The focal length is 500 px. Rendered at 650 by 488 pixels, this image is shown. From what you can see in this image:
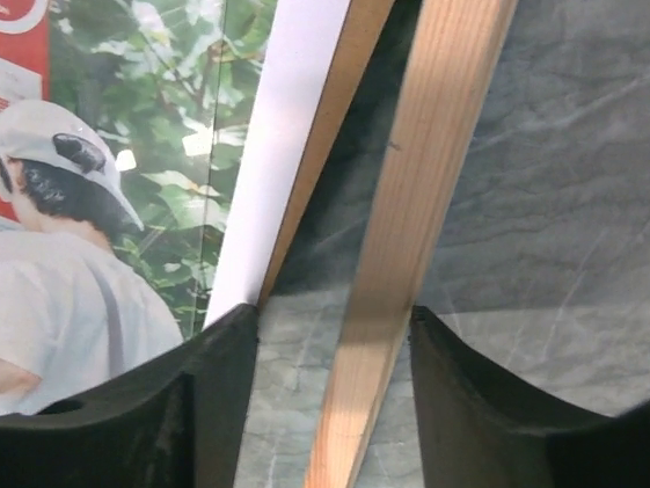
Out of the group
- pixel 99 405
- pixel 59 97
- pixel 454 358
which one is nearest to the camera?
pixel 99 405

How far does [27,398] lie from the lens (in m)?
0.20

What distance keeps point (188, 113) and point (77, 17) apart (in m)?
0.03

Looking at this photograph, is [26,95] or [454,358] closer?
[454,358]

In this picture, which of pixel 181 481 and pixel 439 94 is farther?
pixel 439 94

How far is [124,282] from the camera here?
158 mm

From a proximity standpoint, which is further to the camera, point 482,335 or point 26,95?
point 482,335

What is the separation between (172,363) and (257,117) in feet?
0.20

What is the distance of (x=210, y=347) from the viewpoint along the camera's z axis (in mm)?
105

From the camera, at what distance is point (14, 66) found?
0.411 ft

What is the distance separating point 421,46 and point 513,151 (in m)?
0.04

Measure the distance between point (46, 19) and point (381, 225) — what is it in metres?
0.09

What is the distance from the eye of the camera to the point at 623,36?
0.353 feet

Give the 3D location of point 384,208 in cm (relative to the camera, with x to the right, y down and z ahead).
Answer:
(1.4, -0.8, 11.8)

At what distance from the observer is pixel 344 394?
0.15 metres

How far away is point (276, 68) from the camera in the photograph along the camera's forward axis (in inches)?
4.56

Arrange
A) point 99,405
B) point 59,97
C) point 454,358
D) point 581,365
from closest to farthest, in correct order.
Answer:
point 99,405 < point 454,358 < point 59,97 < point 581,365

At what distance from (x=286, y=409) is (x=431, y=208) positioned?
0.11m

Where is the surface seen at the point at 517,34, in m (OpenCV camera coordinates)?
(0.044, -0.047, 0.112)

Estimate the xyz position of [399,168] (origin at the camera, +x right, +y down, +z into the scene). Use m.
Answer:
(0.017, -0.017, 0.112)

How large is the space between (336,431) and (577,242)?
3.67 inches

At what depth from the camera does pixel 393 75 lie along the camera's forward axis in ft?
0.40

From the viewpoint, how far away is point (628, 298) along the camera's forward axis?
0.14 metres
